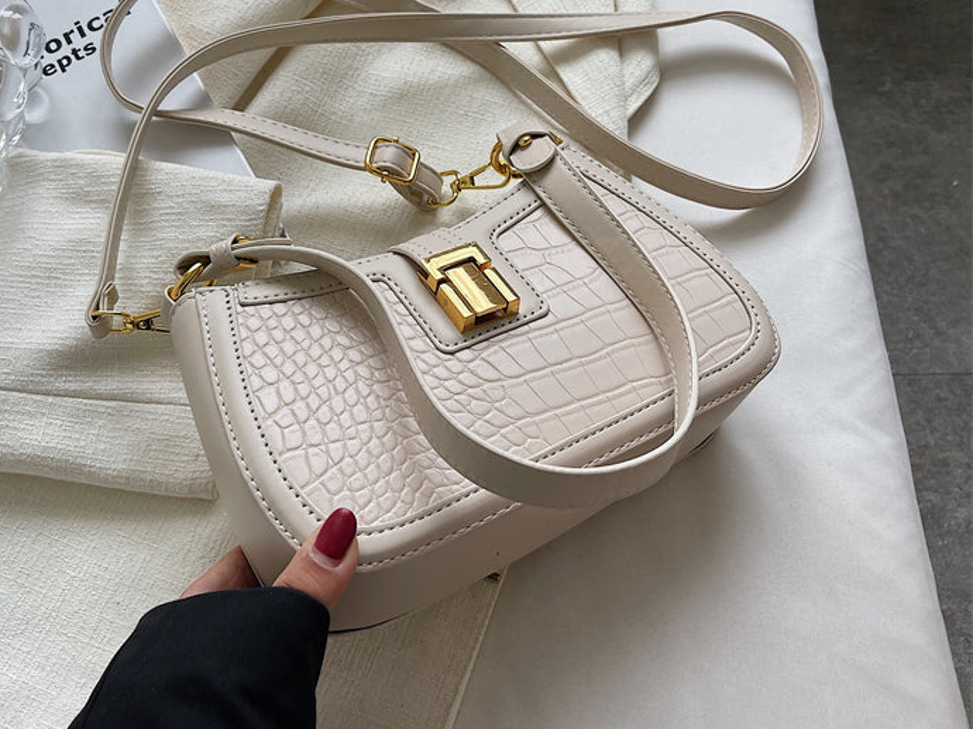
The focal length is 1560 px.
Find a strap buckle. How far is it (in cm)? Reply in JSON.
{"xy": [474, 176], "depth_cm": 65.1}
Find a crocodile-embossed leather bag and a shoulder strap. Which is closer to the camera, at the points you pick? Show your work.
Crocodile-embossed leather bag: at (460, 323), depth ≈ 56.9 cm
Shoulder strap: at (471, 47), depth ≈ 69.6 cm
Comparison: 56.9 < 69.6
Answer: crocodile-embossed leather bag
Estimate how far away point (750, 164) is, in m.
0.677
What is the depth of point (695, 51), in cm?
71.0
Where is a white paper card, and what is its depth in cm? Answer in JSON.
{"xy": [134, 65], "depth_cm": 69.1}
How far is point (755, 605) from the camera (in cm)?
59.1
